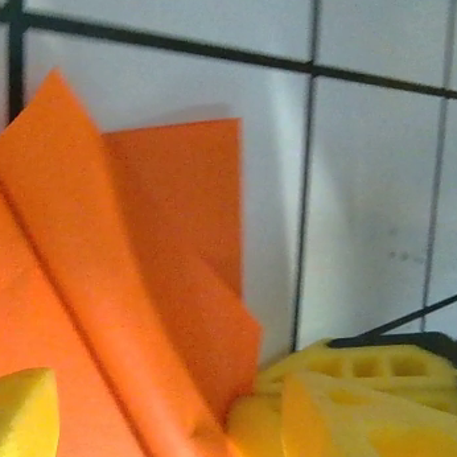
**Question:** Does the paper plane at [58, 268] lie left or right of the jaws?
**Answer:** left

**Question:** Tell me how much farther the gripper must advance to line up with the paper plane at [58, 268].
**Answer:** 0.027 m

